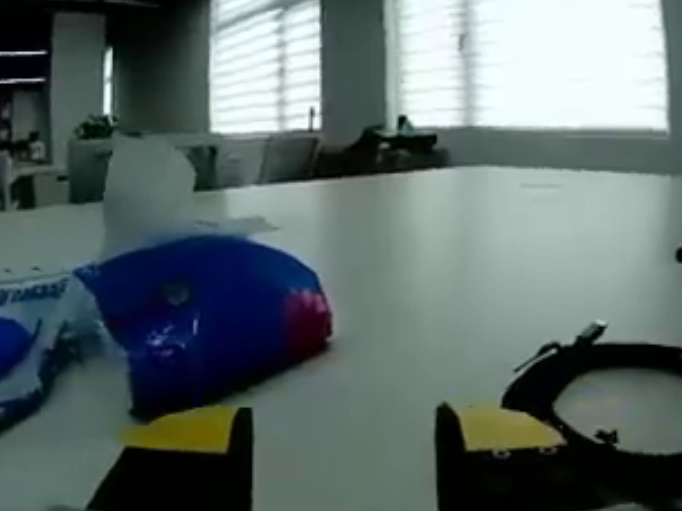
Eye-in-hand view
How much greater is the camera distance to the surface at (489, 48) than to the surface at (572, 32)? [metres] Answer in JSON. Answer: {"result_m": 0.36}
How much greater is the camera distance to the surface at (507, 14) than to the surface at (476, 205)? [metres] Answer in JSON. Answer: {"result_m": 1.46}
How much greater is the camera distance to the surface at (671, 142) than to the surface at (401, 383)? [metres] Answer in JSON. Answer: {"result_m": 1.52}
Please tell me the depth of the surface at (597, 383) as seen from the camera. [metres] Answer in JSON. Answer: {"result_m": 0.22}
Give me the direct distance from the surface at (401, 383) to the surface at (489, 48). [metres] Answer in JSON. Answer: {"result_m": 2.59}
